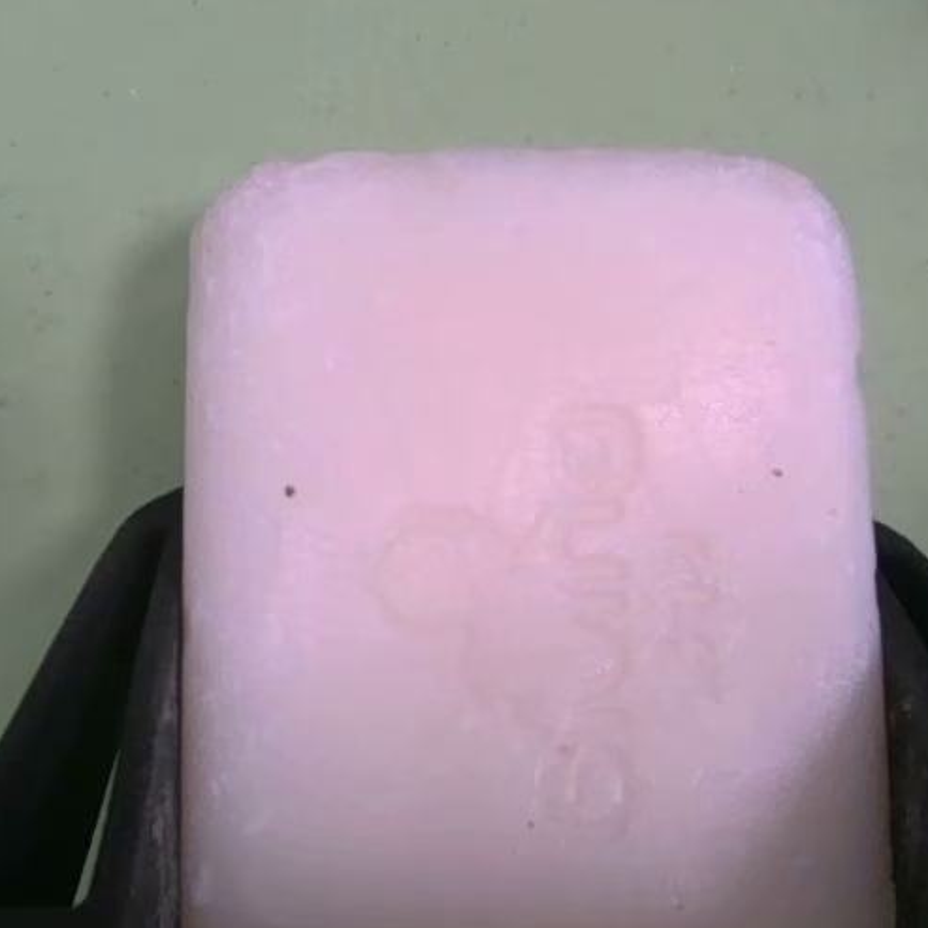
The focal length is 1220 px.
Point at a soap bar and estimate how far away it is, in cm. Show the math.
Position in the image: (535, 853)
Edge pixels: (185, 647), (878, 647)
Span in the image = 878 - 185 = 693 px
Real span ≈ 6.2 cm
Depth = focal length · real span / span in the image = 1220 · 6.2 / 693 = 10.9 cm
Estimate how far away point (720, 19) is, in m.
0.137
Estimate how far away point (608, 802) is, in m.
0.105
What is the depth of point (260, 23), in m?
0.135
